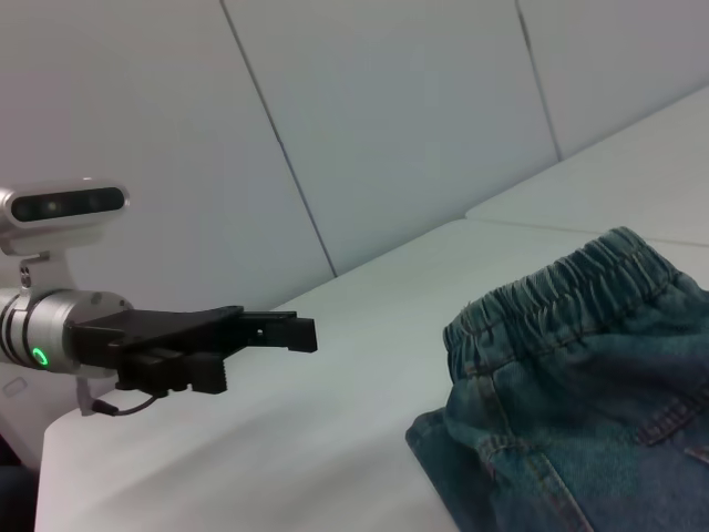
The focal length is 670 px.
[request] Figure out whether the surface at column 656, row 459 or the surface at column 58, row 262 is nearer the camera.
A: the surface at column 58, row 262
B: the surface at column 656, row 459
[reply] B
[request] Checking: how far is the surface at column 70, row 303 from my camera right now?
A: 44.4 centimetres
B: 64.3 centimetres
C: 30.6 centimetres
D: 21.1 centimetres
[reply] A
[request] please estimate depth for the surface at column 151, row 140
A: 80.1 centimetres
B: 146.2 centimetres
C: 24.1 centimetres
D: 43.9 centimetres
[reply] A
[request] Which of the surface at column 376, row 24 or the surface at column 203, row 470 is the shorter distance from the camera?
A: the surface at column 376, row 24
B: the surface at column 203, row 470
[reply] B
[request] distance from camera to the surface at column 608, row 83?
A: 192.2 centimetres
B: 357.2 centimetres
C: 103.4 centimetres
D: 55.6 centimetres
[reply] C
[request] Between the surface at column 151, row 140 and the surface at column 58, row 262, how far is it?
A: 36.0 centimetres
B: 16.8 centimetres
[reply] A
